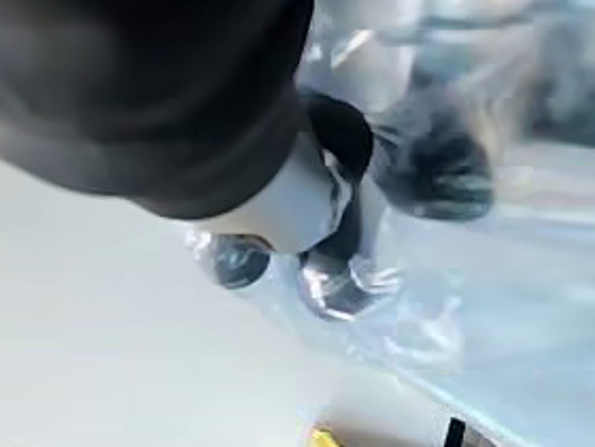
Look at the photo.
For the log: distance between point x=453, y=15 and point x=164, y=107? (in m) Tell me briefly.
About 0.072m.

Find the difference in distance from the camera, point x=436, y=35 versus point x=198, y=122. (in m) Answer in a sentence.
My estimate is 0.047m.

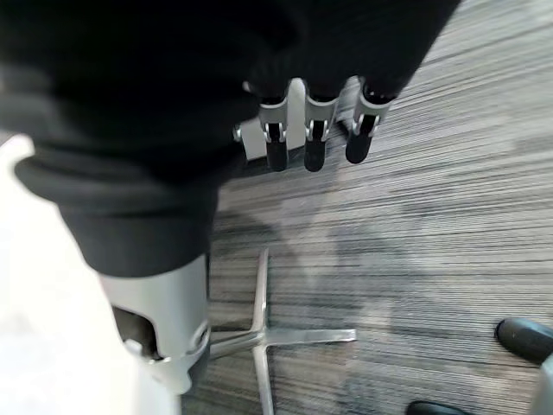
For the log: distance between point x=241, y=209 and point x=409, y=386? (in m) Tell me briefly.
About 0.608m.

Find the difference in distance from the camera, point x=275, y=373 versus point x=483, y=254. (in m) Answer in a sentence.
My estimate is 0.144m.

